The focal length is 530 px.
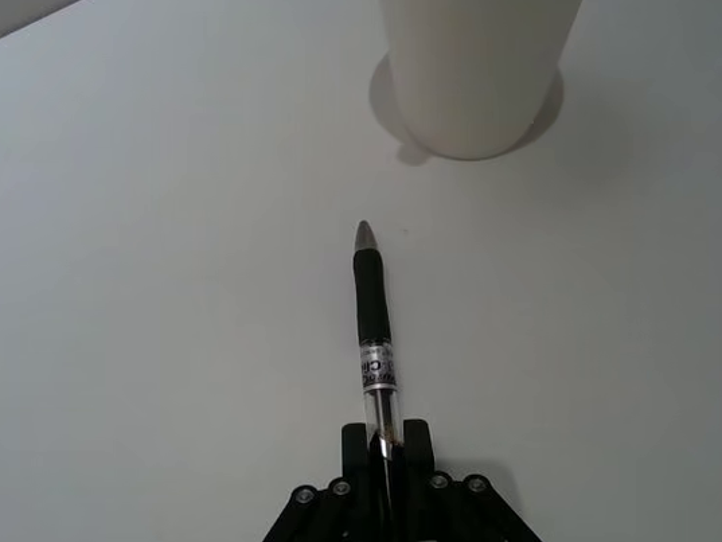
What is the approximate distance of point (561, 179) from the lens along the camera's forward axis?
23.5 cm

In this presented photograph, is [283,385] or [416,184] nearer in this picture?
[283,385]

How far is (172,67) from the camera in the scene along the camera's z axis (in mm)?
288

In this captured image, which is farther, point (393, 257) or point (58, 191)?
point (58, 191)

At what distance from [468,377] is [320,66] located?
181mm

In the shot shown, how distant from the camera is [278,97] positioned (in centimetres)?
27.1

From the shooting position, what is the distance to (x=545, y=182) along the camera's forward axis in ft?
0.770

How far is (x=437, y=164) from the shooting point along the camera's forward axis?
0.799 ft

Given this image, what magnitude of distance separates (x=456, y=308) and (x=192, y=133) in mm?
156

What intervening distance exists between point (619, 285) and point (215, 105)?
8.19 inches

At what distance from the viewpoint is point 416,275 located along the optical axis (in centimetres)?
21.9

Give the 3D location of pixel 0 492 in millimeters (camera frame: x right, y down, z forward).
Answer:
(-129, 80, 190)

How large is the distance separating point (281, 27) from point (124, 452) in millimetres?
233

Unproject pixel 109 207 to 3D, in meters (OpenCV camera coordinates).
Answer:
(-0.117, -0.029, 0.245)

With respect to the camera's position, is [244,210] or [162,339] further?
[244,210]

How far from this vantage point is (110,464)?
192 mm

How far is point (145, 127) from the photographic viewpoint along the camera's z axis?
10.51 inches

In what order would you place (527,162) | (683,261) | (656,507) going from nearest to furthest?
1. (656,507)
2. (683,261)
3. (527,162)

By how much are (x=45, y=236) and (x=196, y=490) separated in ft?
0.451

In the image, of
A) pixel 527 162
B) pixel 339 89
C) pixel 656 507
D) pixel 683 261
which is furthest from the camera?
pixel 339 89

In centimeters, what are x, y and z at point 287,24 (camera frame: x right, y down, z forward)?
(-4.2, -14.0, 29.8)

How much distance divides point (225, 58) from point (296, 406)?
0.643 feet

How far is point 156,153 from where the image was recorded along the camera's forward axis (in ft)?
0.846
